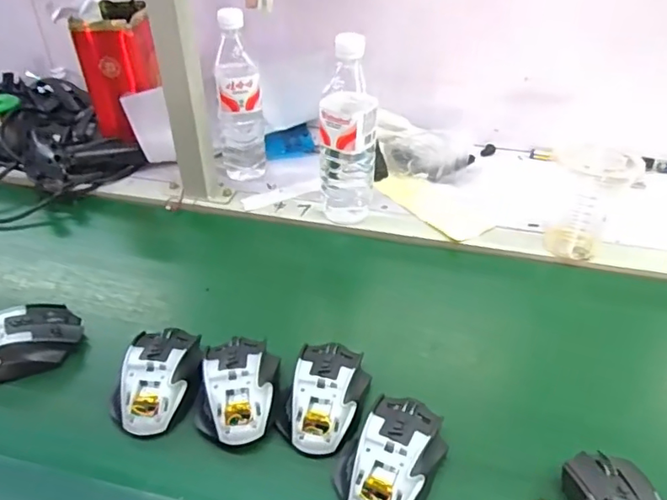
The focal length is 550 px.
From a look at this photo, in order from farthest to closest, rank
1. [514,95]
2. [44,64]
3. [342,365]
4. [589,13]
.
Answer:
[44,64] → [514,95] → [589,13] → [342,365]

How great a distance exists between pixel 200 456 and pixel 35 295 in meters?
0.31

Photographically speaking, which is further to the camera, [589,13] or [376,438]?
[589,13]

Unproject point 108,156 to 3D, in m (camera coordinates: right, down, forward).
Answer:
(-0.332, -0.136, 0.817)

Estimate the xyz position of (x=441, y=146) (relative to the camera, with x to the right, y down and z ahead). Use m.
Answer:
(0.154, -0.147, 0.795)

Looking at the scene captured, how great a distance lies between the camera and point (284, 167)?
88.3 cm

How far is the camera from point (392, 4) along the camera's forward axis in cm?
85.2

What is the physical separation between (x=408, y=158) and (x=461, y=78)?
17.6 cm

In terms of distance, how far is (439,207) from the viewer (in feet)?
2.50

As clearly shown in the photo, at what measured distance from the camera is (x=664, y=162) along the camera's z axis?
86.8 cm

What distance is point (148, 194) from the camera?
0.82 m

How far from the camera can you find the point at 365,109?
648 millimetres

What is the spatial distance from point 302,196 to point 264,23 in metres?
0.28

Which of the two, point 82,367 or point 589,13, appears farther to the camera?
point 589,13

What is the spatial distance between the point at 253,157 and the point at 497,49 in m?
0.41

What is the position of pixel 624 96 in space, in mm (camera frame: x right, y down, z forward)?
(438, -230, 845)

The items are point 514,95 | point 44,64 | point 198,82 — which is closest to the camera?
point 198,82

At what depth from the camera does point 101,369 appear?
21.06 inches

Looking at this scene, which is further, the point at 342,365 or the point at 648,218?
the point at 648,218

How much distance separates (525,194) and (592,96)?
21.4cm

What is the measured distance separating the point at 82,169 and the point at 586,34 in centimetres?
74.9

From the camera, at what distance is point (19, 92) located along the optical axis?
0.94 m

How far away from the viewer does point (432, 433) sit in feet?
1.44
